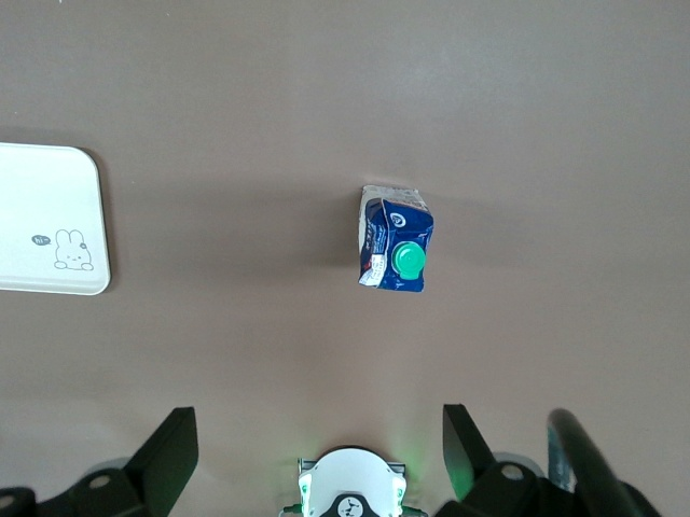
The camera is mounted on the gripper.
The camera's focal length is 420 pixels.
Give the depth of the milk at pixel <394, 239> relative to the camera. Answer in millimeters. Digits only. 397
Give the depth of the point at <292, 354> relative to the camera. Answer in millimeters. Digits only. 667
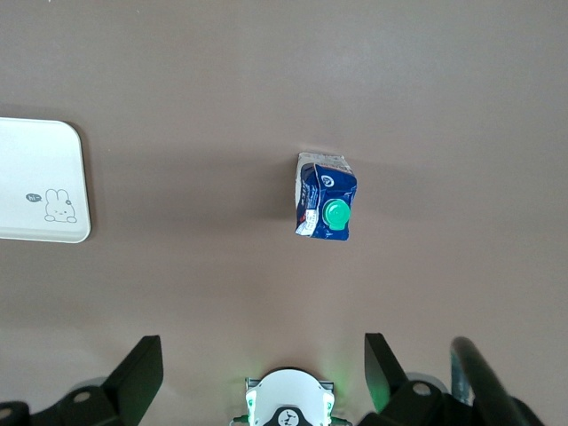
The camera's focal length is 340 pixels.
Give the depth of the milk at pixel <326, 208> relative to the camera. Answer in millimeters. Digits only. 397
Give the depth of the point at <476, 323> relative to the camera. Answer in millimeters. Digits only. 669
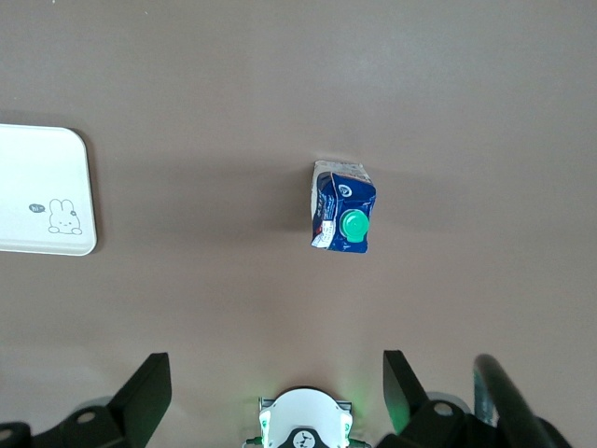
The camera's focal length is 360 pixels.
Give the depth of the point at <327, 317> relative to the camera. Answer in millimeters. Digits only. 668
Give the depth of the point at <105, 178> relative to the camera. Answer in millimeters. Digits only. 602
